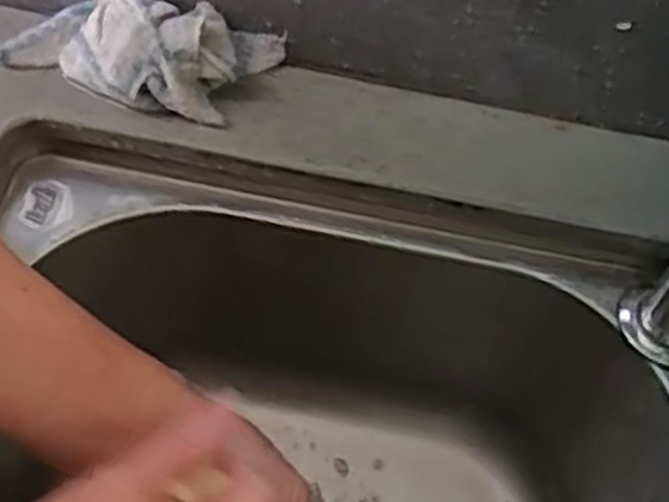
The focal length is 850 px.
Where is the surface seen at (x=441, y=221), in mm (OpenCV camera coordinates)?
(54, -15, 431)

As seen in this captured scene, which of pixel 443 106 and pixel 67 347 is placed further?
pixel 443 106

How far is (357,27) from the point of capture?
419mm

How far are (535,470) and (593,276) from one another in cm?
15.0

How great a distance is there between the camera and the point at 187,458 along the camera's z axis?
316mm

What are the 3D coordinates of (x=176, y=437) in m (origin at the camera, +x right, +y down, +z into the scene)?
(-0.060, 0.070, 0.323)

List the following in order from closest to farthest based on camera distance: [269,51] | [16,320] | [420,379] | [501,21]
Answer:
[16,320], [501,21], [269,51], [420,379]

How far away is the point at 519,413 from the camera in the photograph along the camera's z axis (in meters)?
0.530

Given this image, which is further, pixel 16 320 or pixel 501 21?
pixel 501 21

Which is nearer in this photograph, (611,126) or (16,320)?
(16,320)

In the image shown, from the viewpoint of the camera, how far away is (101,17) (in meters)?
0.413

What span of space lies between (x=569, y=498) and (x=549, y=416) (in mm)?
51

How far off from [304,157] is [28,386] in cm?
16.8

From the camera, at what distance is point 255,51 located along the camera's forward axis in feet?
1.440

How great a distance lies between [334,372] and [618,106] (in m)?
0.239

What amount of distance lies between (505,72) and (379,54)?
64mm

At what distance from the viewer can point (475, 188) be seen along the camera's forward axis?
41.5 centimetres

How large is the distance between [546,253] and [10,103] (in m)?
0.280

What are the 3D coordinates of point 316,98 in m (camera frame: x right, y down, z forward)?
(-0.010, -0.079, 0.439)

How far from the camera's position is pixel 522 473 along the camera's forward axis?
1.756 feet

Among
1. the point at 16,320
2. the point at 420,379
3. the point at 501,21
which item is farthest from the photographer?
the point at 420,379

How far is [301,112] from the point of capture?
43.2 centimetres

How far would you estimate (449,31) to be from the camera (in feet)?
1.347
